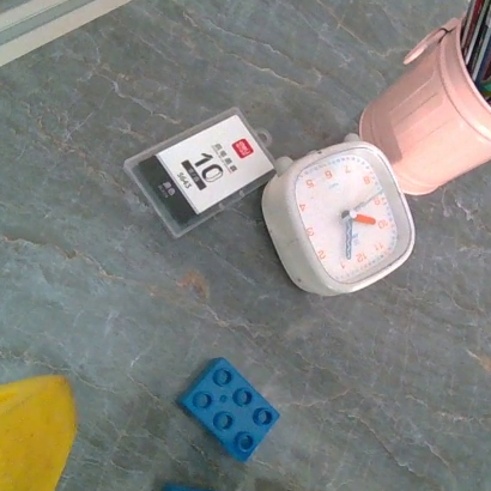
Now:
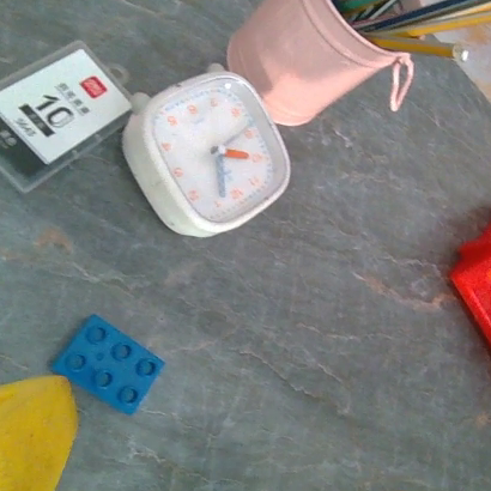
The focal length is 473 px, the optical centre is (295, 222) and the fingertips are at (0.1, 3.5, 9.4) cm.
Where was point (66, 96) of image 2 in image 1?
[219, 155]
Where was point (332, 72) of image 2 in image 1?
[464, 147]
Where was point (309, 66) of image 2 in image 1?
[441, 140]
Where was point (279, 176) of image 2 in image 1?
[403, 244]
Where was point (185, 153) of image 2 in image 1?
[318, 214]
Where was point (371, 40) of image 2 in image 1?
out of view
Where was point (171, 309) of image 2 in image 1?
[288, 362]
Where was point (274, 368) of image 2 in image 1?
[380, 438]
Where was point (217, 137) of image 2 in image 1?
[348, 201]
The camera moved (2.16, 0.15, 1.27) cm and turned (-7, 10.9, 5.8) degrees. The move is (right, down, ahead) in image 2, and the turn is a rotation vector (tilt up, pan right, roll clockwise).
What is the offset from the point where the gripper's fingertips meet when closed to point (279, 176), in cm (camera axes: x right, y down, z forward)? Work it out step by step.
In image 1: (403, 244)
Lens distortion: small
Without the rotation = (403, 244) rotated by (7, -10.9, -5.8) degrees = (310, 180)
Disparity in x = 310 − 279 = 31 px
Pixels from centre = 310 − 295 = 15 px
Depth = (focal length × move right − pixels from centre × move ahead) / disparity = (473 × 2.16 − 15 × 1.27) / 31 = (1021.68 − 19.05) / 31 = 1002.63 / 31 = 32.3 cm
Right of the camera = (x − centre x) × depth / focal length = (279 − 295) × 32.3 / 473 = -1.1 cm
Down from the camera = (y − centre y) × depth / focal length = (176 − 222) × 32.3 / 473 = -3.1 cm
From the fingertips = (right, down, depth) − fingertips = (-1.1, -3.1, 32.3) − (0.1, 3.5, 9.4) = (-1.2, -6.6, 22.9) cm
Between the fingers? no
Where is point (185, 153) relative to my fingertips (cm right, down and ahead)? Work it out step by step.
In image 1: (318, 214)
Lens distortion: small
Without the rotation = (318, 214) rotated by (7, -10.9, -5.8) degrees = (223, 158)
Disparity in x = 223 − 185 = 38 px
Pixels from centre = 223 − 295 = -72 px
Depth = (focal length × move right − pixels from centre × move ahead) / disparity = (473 × 2.16 − (-72) × 1.27) / 38 = (1021.68 − (-91.44)) / 38 = 1113.12 / 38 = 29.3 cm
Right of the camera = (x − centre x) × depth / focal length = (185 − 295) × 29.3 / 473 = -6.8 cm
Down from the camera = (y − centre y) × depth / focal length = (153 − 222) × 29.3 / 473 = -4.3 cm
From the fingertips = (right, down, depth) − fingertips = (-6.8, -4.3, 29.3) − (0.1, 3.5, 9.4) = (-6.9, -7.8, 19.9) cm
Between the fingers? no
